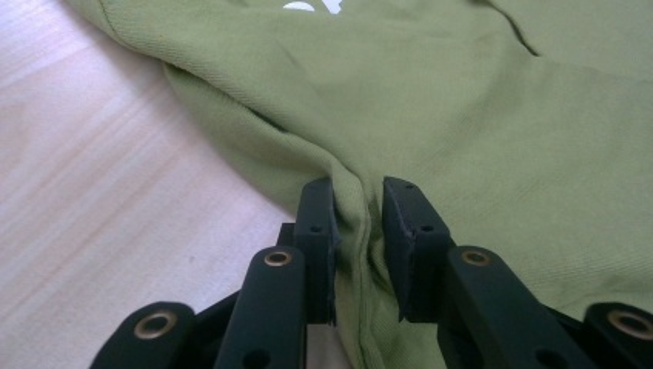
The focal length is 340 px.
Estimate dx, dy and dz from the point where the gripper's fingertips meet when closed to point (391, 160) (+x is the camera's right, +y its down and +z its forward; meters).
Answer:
(0.013, -0.016, 0.001)

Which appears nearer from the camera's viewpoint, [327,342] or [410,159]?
[327,342]

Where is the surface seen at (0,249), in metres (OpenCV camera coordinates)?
(-0.102, 0.020, 0.104)

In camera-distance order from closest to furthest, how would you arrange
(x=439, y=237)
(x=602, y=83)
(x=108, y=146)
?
(x=439, y=237) < (x=108, y=146) < (x=602, y=83)

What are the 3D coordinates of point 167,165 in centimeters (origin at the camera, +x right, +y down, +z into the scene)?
(-5.8, -0.7, 12.1)

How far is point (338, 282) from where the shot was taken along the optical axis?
0.089 m

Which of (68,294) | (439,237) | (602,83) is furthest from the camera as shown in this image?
(602,83)

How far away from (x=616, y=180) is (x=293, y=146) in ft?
0.378

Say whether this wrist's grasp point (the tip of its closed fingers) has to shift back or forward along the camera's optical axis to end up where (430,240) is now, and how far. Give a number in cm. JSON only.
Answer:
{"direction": "back", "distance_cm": 4.2}

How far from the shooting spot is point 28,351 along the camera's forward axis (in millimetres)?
94

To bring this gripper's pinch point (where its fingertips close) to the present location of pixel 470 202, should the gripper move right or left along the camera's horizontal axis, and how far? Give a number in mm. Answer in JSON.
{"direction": "right", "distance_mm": 36}

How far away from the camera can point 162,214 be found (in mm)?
112

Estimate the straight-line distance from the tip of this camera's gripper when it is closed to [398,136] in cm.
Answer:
3.1

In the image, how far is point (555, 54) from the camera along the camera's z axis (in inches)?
6.46

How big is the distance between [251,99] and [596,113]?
0.144 metres

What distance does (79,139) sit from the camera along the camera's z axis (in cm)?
12.2

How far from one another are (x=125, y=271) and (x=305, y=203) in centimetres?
6.5

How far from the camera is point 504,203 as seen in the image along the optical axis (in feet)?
0.351

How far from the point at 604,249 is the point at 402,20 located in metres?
0.129

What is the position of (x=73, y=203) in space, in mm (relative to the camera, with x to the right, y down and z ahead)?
(-86, 6, 112)

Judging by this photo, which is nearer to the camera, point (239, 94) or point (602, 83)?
point (239, 94)

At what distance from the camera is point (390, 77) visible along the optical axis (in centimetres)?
14.2

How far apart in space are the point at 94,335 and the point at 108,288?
13 millimetres

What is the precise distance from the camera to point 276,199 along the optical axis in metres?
0.102

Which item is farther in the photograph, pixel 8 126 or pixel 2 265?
pixel 8 126

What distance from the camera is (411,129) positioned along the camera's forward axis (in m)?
0.124
